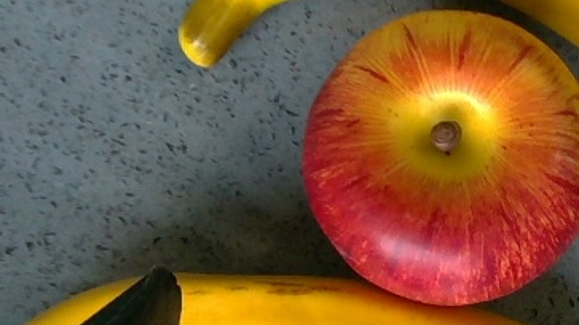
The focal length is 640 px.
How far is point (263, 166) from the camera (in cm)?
21.2
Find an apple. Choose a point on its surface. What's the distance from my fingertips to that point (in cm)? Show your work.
Where the fingertips would meet: pixel (429, 291), depth: about 10.2 cm
Apple: pixel (450, 139), depth: about 14.1 cm
Forward = object depth - fingertip depth = 14.1 - 10.2 = 3.9 cm
Right of the fingertips: about 0.8 cm
Down from the fingertips: about -2.5 cm
Distance = sqrt(forward^2 + right^2 + down^2) = sqrt(3.9^2 + 0.8^2 + (-2.5)^2) = 4.7 cm
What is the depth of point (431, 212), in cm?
13.8
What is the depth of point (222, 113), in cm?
21.7
